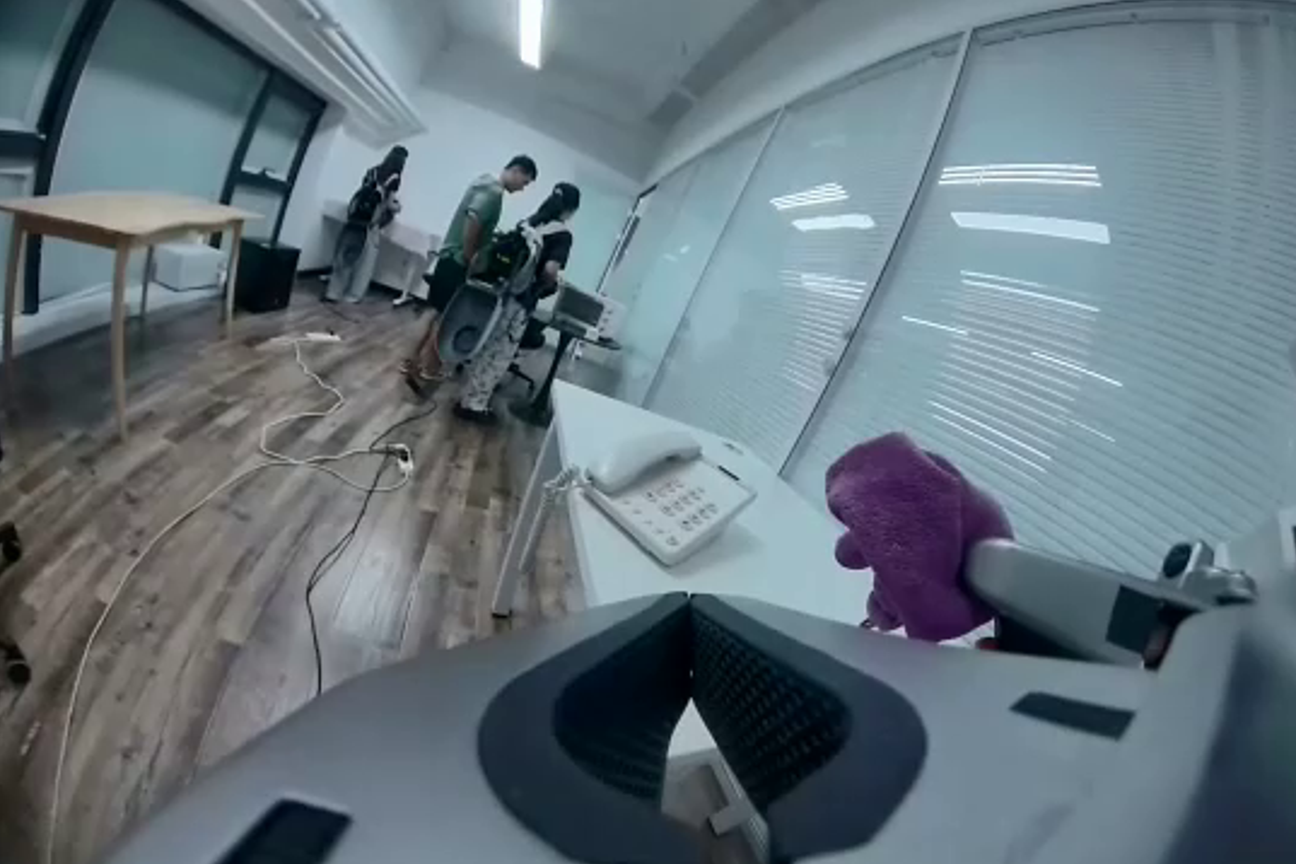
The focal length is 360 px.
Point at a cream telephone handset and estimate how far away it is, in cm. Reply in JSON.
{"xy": [655, 483], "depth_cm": 47.5}
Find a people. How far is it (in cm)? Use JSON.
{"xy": [377, 201], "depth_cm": 230.0}
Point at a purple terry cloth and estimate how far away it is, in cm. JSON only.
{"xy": [913, 515], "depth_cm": 12.3}
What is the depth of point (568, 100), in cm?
356.0
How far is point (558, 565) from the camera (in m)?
1.35
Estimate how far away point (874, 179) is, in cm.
98.3
